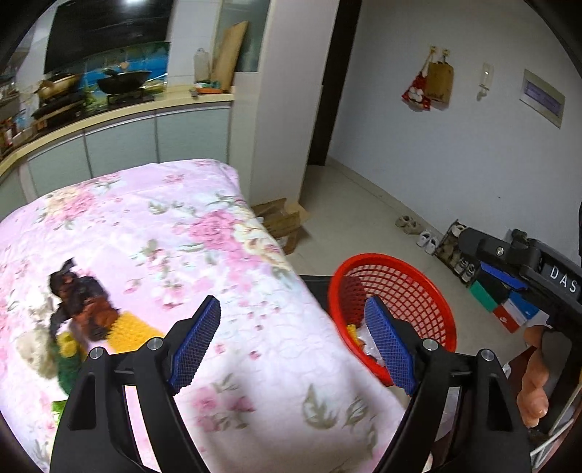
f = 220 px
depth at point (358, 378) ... 17.0 cm.
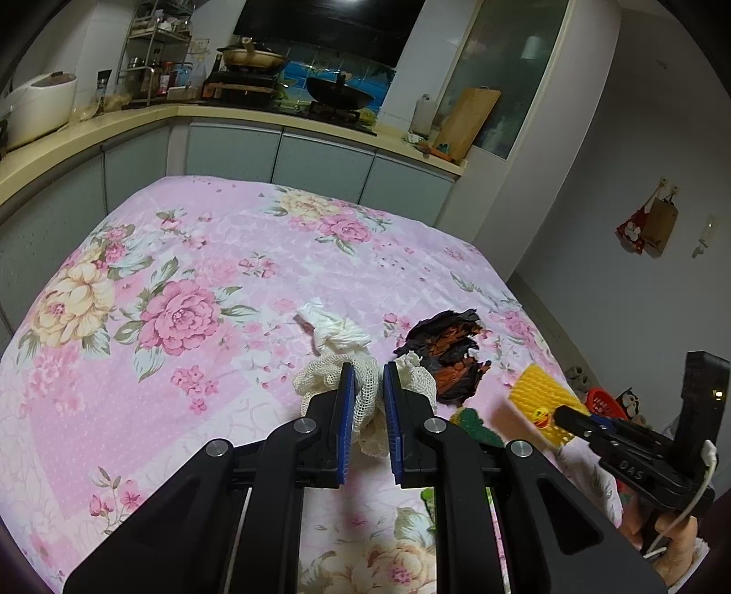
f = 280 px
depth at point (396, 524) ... 13.8 cm.
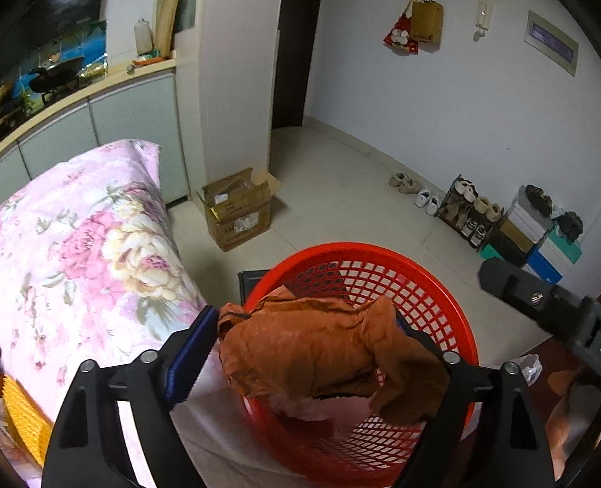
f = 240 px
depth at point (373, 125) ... 170.5 cm.
